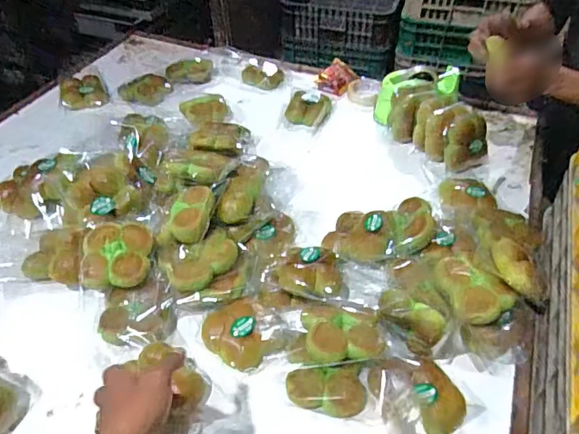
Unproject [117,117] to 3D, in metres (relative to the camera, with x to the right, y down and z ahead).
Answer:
(-0.394, -0.227, 1.095)

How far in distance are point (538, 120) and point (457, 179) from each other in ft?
1.043

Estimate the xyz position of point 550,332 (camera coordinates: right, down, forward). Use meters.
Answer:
(0.365, 0.162, 0.670)

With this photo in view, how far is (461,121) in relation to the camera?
96.2 cm

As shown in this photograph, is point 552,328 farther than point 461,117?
No

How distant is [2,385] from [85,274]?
17.9 centimetres

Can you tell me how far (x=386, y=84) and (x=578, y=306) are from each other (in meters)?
0.665

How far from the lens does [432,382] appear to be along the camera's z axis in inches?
24.25

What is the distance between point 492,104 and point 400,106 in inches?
10.74

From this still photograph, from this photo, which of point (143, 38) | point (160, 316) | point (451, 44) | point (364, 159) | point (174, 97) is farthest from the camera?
point (451, 44)

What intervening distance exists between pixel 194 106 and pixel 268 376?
0.671 metres

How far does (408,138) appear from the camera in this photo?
1036mm

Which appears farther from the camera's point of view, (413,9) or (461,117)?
(413,9)

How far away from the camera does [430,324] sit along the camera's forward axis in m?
0.633

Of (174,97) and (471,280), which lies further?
(174,97)

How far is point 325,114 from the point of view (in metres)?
1.101

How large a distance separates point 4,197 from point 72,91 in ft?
1.245

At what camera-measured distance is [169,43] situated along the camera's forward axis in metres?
1.399

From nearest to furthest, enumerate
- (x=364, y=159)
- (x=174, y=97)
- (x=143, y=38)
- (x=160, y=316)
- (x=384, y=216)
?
(x=160, y=316)
(x=384, y=216)
(x=364, y=159)
(x=174, y=97)
(x=143, y=38)

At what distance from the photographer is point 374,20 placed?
1658mm

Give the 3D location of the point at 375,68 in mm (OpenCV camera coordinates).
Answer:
(308, -532, 1712)

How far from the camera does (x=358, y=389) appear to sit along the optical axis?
2.076 feet

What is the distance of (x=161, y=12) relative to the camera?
1.426 m
